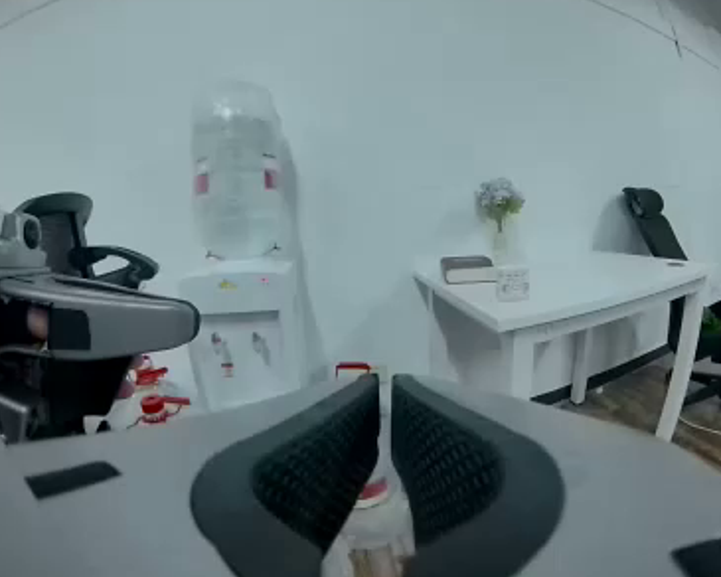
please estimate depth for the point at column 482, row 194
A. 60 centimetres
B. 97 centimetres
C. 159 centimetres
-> B
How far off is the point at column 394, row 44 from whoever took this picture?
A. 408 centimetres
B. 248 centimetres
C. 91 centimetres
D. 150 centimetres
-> C
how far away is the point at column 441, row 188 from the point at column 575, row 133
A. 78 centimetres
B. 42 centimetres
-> A
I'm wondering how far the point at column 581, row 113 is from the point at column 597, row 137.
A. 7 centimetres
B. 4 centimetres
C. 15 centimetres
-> C
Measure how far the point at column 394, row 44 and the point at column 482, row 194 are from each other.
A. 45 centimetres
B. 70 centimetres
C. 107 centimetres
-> B
